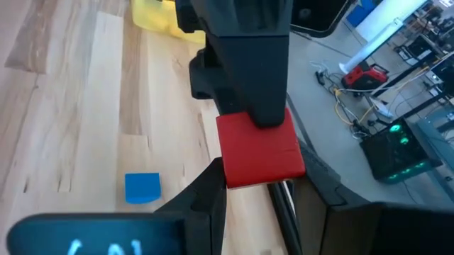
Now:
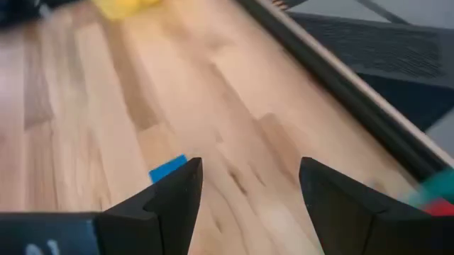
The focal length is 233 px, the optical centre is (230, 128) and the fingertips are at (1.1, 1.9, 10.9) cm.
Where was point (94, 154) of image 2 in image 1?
[73, 129]
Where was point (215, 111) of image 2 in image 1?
[189, 150]
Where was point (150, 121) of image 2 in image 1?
[135, 129]
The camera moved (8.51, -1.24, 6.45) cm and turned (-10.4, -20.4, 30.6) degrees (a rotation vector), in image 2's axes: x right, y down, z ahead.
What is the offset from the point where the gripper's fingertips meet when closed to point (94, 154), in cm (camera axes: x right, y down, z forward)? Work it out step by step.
Same point in image 1: (73, 129)
Lens distortion: small
With the camera's turn undone = (73, 129) rotated by (10.4, 20.4, -30.6) degrees = (180, 139)
Shift in x = 180 - 94 = 86 px
Pixels from centre = 180 - 230 = -50 px
Depth = (focal length * move right - pixels from centre * move ahead) / shift = (233 * 8.51 - (-50) * 6.45) / 86 = (1982.83 - (-322.5)) / 86 = 2305.33 / 86 = 26.8 cm
Right of the camera = (x - centre x) * depth / focal length = (94 - 230) * 26.8 / 233 = -15.6 cm
Down from the camera = (y - centre y) * depth / focal length = (154 - 128) * 26.8 / 233 = 3.0 cm
From the fingertips = (right, down, depth) - fingertips = (-15.6, 3.0, 26.8) - (1.1, 1.9, 10.9) = (-16.7, 1.1, 15.9) cm
Is that point where the fingertips would close? no
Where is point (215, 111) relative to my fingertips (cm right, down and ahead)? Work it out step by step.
Same point in image 1: (189, 150)
Lens distortion: small
With the camera's turn undone = (189, 150) rotated by (10.4, 20.4, -30.6) degrees = (275, 105)
Shift in x = 275 - 215 = 60 px
Pixels from centre = 275 - 230 = 45 px
Depth = (focal length * move right - pixels from centre * move ahead) / shift = (233 * 8.51 - 45 * 6.45) / 60 = (1982.83 - 290.25) / 60 = 1692.58 / 60 = 28.2 cm
Right of the camera = (x - centre x) * depth / focal length = (215 - 230) * 28.2 / 233 = -1.8 cm
Down from the camera = (y - centre y) * depth / focal length = (111 - 128) * 28.2 / 233 = -2.1 cm
From the fingertips = (right, down, depth) - fingertips = (-1.8, -2.1, 28.2) - (1.1, 1.9, 10.9) = (-2.9, -4.0, 17.3) cm
Is that point where the fingertips would close? no
